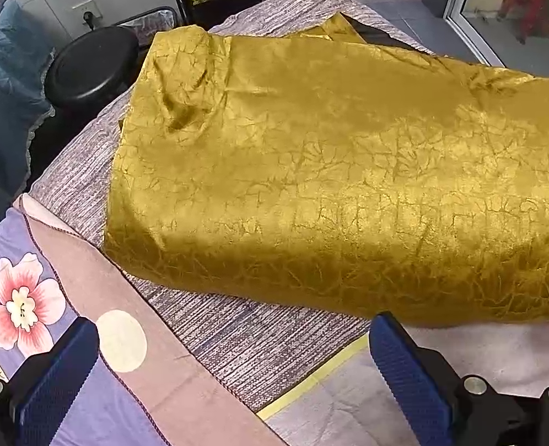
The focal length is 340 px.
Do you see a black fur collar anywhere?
No.

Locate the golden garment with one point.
<346, 178>

